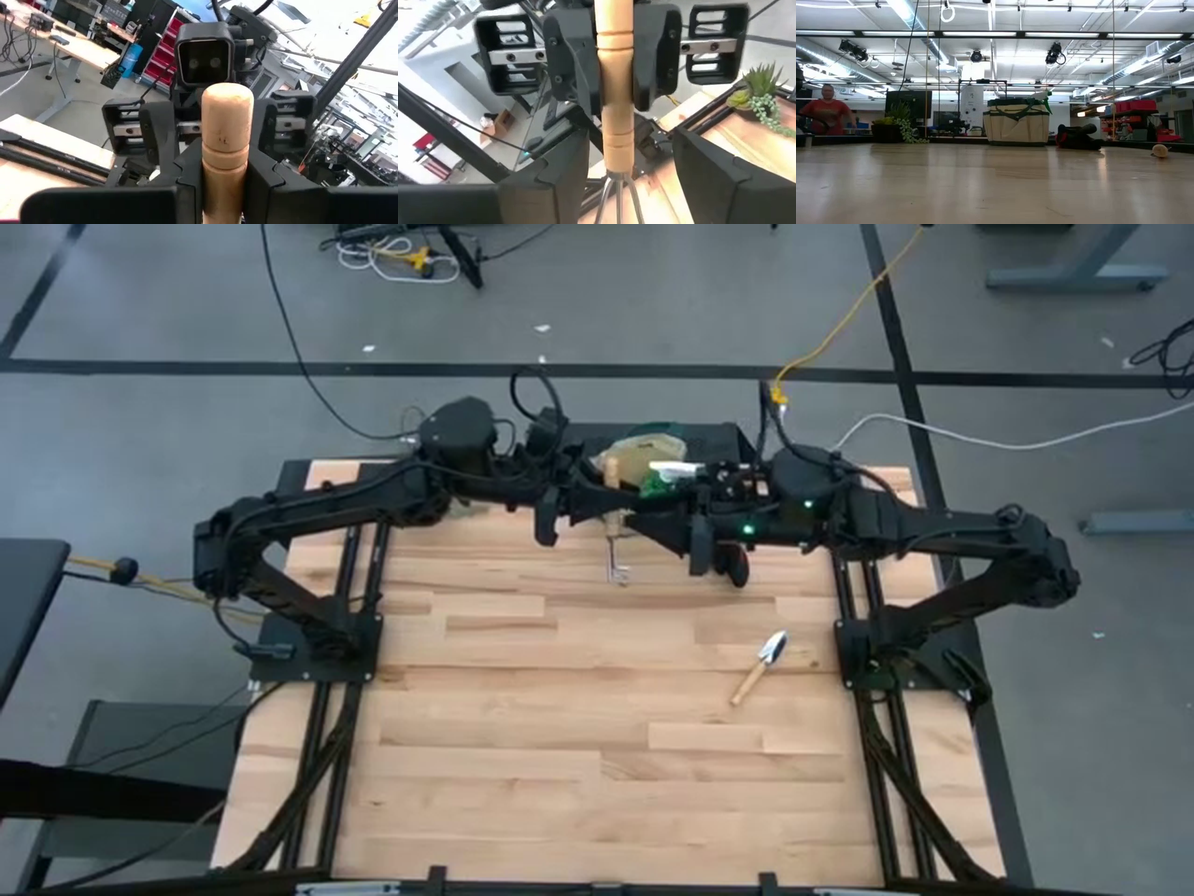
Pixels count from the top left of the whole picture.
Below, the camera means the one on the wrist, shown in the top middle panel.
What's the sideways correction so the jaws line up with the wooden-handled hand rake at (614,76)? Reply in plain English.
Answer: For the wooden-handled hand rake at (614,76): 0.009 m left.
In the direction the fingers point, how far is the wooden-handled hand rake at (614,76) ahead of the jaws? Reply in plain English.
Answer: Approximately 0.009 m.
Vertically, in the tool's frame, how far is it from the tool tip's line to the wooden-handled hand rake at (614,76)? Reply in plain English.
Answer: Shift 0.028 m up to line up.
